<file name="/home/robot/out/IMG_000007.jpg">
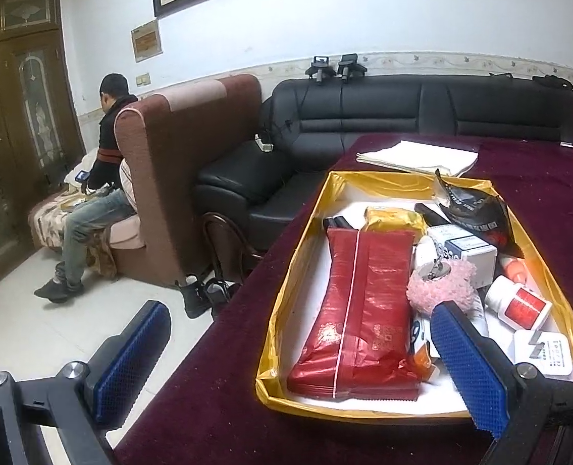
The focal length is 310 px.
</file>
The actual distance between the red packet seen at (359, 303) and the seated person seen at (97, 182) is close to 1.73 m.
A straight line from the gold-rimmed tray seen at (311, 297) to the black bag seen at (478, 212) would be 0.17 m long.
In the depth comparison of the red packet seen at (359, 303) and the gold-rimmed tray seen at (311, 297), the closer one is the red packet.
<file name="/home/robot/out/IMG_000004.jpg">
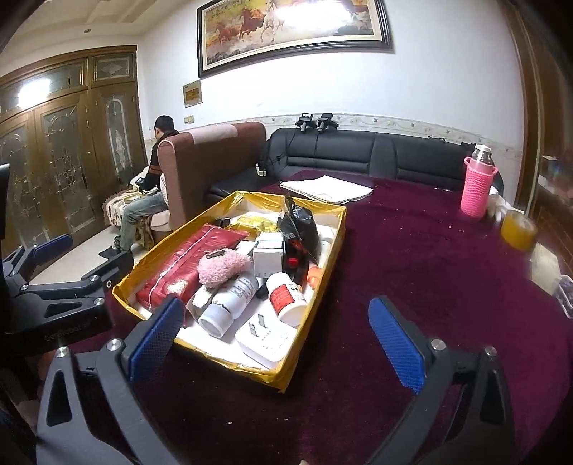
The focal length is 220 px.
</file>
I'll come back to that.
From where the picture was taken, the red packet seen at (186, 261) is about 0.24 m away.
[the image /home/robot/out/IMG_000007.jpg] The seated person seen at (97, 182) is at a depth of 1.49 m.
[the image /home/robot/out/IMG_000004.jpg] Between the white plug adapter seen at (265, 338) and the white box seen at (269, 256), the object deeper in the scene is the white box.
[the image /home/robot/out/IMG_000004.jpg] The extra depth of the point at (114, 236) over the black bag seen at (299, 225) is 1.73 m.
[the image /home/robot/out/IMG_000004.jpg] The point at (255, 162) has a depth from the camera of 1.71 m.
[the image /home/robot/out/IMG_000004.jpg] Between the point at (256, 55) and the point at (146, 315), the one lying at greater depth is the point at (256, 55).
